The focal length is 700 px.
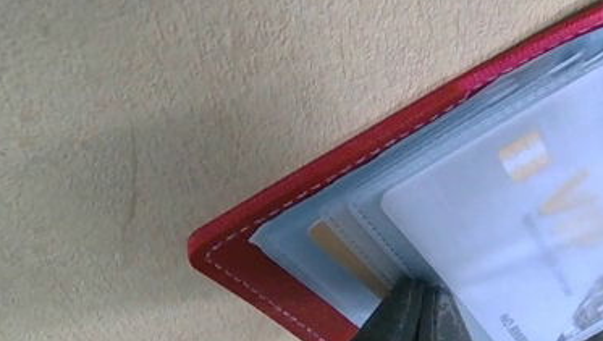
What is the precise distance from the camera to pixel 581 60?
11.5 centimetres

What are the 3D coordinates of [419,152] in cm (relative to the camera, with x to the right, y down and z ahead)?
(2.1, -0.3, 12.2)

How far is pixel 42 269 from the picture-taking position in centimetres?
12.8

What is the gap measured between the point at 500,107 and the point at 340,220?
0.036 metres

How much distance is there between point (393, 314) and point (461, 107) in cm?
3.8

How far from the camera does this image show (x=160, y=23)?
0.099m

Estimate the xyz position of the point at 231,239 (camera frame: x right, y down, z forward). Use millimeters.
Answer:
(-12, 13, 130)

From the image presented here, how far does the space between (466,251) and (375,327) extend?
0.116 feet

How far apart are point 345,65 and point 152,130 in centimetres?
3.0

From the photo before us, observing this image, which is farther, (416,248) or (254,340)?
(254,340)

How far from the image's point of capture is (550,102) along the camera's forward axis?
117 mm

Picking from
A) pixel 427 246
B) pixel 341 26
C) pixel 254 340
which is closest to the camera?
pixel 341 26

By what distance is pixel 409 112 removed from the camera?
120 mm

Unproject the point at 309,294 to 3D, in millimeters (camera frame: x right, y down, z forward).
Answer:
(2, 26, 145)

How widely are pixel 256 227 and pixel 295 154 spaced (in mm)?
16

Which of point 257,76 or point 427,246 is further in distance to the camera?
point 427,246

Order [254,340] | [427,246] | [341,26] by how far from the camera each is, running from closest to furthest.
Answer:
[341,26], [427,246], [254,340]

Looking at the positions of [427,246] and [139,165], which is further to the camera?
[427,246]

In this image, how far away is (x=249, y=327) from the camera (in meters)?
0.157

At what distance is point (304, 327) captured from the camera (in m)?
0.154

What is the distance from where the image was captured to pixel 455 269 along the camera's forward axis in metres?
0.143

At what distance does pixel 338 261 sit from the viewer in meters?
0.138
